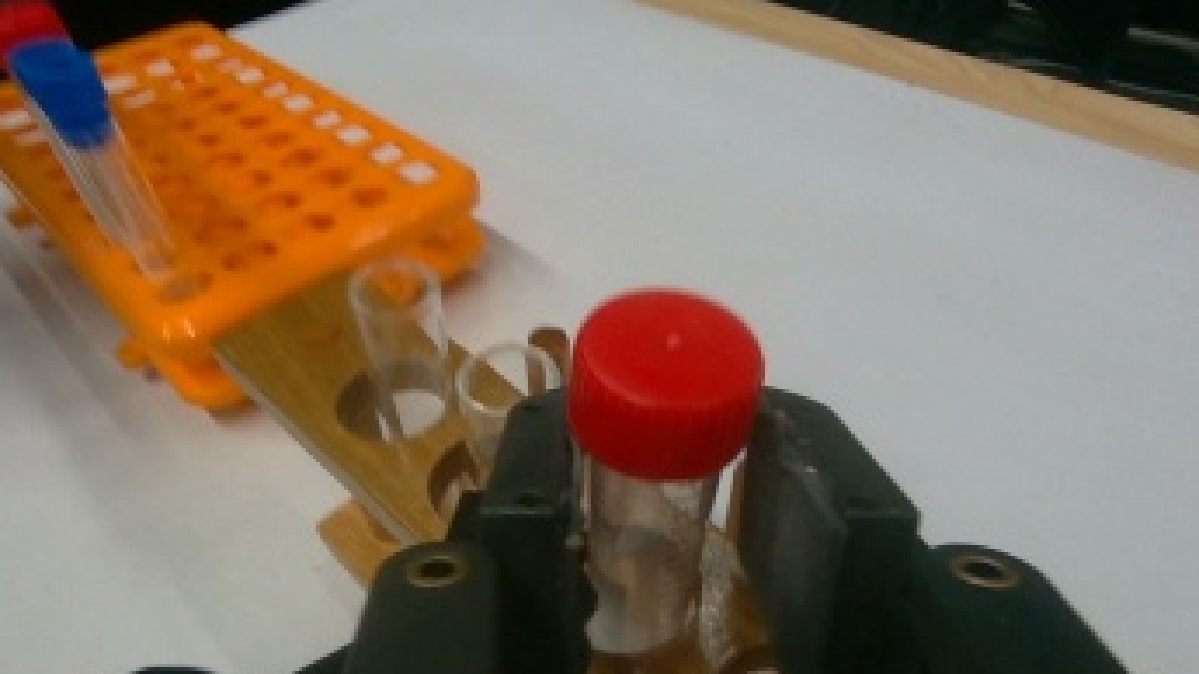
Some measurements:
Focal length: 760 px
[request] Would a robot that picked up the orange rack @ (x=300, y=192) and carried it to the red cap @ (x=669, y=363) need to move it farther from the camera or closer to the camera?
[reply] closer
[request] Reply with right or left: which side of the red cap @ (x=669, y=363) is the orange rack @ (x=300, y=192) on in the image?
[reply] left
[request] To get to the orange rack @ (x=300, y=192), what vertical direction in the photo does the red cap @ (x=669, y=363) need to move in?
[reply] up
[request] Is the red cap @ (x=669, y=363) under 35 mm wide? Return a boolean.
[reply] true
